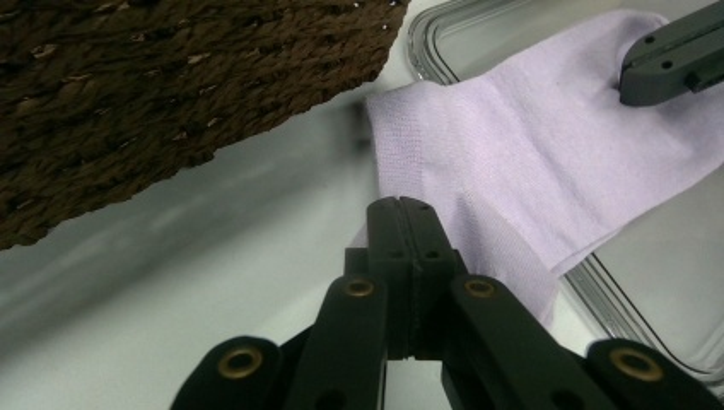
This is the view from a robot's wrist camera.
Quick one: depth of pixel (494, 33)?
188mm
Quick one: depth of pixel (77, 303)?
108mm
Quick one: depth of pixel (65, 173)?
95mm
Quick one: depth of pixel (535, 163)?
145mm
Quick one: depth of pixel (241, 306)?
118mm
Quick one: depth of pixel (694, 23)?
139mm
